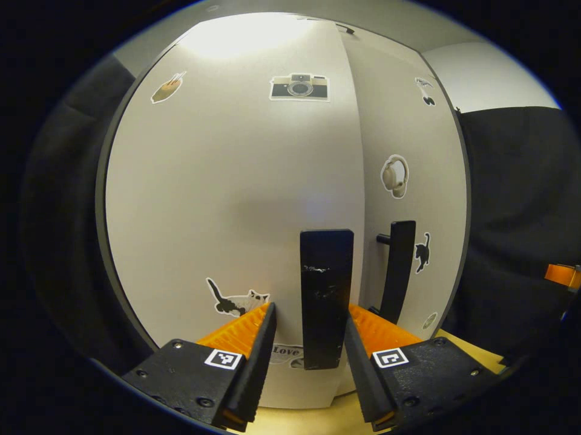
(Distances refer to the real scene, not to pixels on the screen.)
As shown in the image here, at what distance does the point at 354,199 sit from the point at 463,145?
24.9 cm

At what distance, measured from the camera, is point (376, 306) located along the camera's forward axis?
0.18m

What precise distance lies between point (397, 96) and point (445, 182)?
0.443 feet

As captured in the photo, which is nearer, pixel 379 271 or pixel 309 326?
pixel 309 326

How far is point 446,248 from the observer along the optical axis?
0.637 ft

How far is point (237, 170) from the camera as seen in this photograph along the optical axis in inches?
5.15

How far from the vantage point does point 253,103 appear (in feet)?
0.41

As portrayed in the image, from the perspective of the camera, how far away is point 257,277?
139 mm

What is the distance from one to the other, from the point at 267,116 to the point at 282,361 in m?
0.26

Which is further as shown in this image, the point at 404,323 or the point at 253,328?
the point at 404,323

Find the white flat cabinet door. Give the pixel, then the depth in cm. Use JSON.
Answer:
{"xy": [234, 181], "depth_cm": 13.2}

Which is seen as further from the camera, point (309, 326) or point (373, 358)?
point (309, 326)

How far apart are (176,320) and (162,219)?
11.7 cm

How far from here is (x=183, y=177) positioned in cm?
13.1

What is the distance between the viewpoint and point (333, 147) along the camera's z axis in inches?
5.10

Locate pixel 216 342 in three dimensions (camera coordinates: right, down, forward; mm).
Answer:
(-43, 78, 80)

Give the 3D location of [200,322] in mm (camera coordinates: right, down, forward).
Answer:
(-88, 112, 144)

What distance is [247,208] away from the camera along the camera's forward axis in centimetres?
13.3
